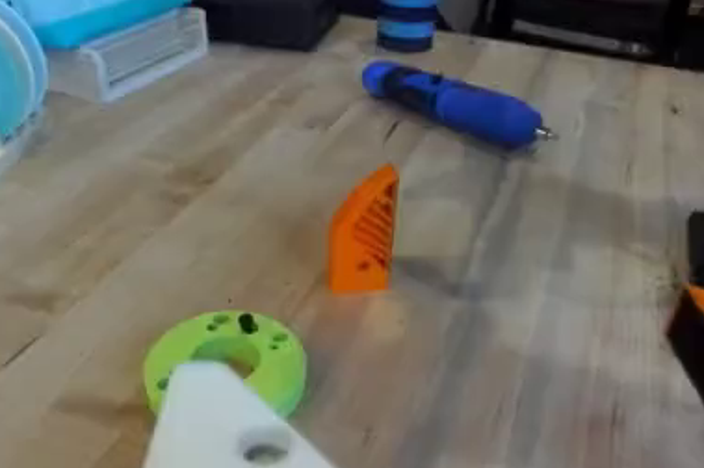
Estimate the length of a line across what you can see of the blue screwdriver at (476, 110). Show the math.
Physical size ≈ 20.9 cm
Edge pixels: (366, 70), (552, 138)
Apparent size = √((552 - 366)² + (138 - 70)²) = 198 px
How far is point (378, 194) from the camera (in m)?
0.42
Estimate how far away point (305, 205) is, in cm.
55.0
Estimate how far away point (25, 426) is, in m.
0.35
